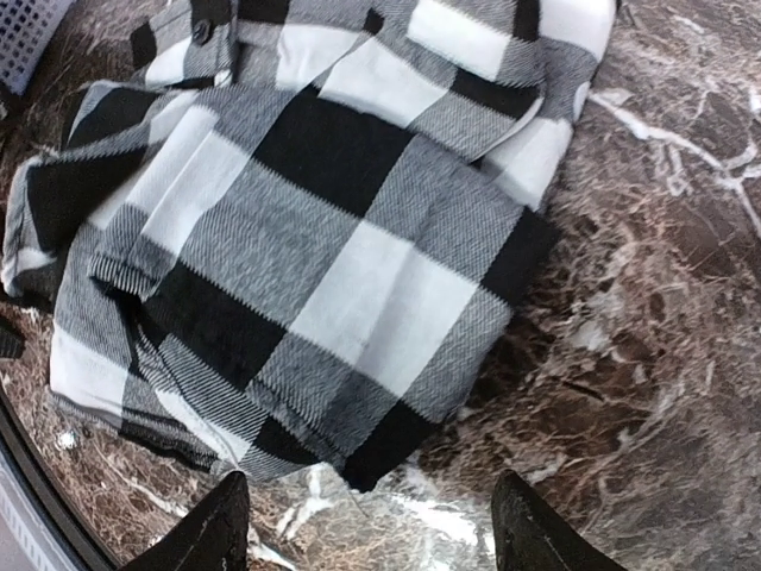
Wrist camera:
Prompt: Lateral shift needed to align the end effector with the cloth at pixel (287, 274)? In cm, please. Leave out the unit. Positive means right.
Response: -2.2

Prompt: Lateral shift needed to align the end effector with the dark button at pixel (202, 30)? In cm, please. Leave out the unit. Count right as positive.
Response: -7.3

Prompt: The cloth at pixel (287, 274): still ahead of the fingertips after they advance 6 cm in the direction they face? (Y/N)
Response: N

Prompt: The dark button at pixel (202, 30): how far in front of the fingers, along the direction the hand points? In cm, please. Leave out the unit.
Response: 11.4

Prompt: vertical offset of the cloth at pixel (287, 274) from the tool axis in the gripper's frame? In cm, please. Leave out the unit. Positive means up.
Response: 4.5

